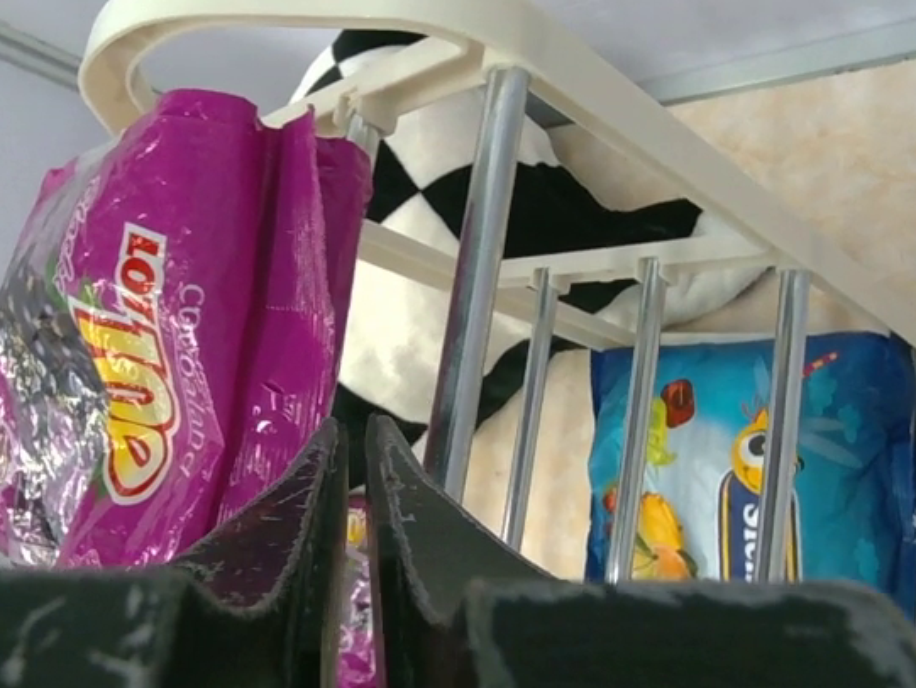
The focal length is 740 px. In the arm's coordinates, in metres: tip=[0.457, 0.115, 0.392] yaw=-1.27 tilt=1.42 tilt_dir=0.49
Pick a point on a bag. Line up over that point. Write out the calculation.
Bag: pixel (173, 297)
Going straight down, the gripper lands at: (753, 537)
Offset right in the picture: about -0.014 m
Offset up in the picture: about 0.022 m
Picture right, in the arm's axes = (cos(yaw), sin(yaw)) = (cos(-1.27), sin(-1.27)) = (0.296, -0.955)
Picture up, in the arm's axes = (-sin(yaw), cos(yaw)) = (0.955, 0.296)
Move = offset right * picture right + offset up * picture up = -0.014 * (0.296, -0.955) + 0.022 * (0.955, 0.296) = (0.017, 0.020) m
Target = tip + move = (0.457, 0.115) + (0.017, 0.020) = (0.474, 0.135) m
Length of the move = sqrt(0.017^2 + 0.020^2) = 0.026 m
Lined up already (within 0.02 m)? 0.026 >= 0.02, so no
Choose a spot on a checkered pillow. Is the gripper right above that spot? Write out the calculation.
Checkered pillow: pixel (562, 221)
Going straight down, the gripper lands at: (753, 537)
Offset right in the picture: about -0.132 m
Offset up in the picture: about 0.256 m
Picture right, in the arm's axes = (cos(yaw), sin(yaw)) = (cos(-1.27), sin(-1.27)) = (0.296, -0.955)
Picture up, in the arm's axes = (-sin(yaw), cos(yaw)) = (0.955, 0.296)
Move = offset right * picture right + offset up * picture up = -0.132 * (0.296, -0.955) + 0.256 * (0.955, 0.296) = (0.205, 0.202) m
Target = tip + move = (0.457, 0.115) + (0.205, 0.202) = (0.662, 0.317) m
Length of the move = sqrt(0.205^2 + 0.202^2) = 0.288 m
Lined up (within 0.02 m)? 0.288 >= 0.02, so no
